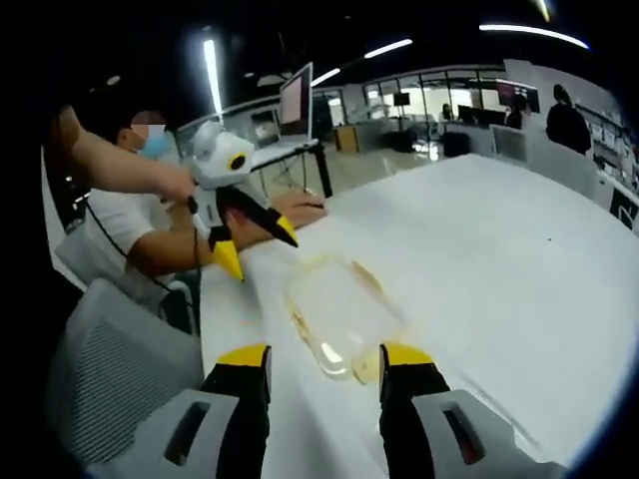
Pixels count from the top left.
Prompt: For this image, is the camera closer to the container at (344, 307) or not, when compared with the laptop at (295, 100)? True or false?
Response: True

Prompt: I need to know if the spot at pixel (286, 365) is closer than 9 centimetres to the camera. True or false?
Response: False

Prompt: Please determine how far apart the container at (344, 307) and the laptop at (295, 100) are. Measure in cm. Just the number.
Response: 63.8

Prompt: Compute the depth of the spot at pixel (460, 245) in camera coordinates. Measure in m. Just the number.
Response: 0.291

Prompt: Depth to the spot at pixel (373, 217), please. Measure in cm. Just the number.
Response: 42.5

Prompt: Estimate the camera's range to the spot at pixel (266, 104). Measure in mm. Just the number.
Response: 4094

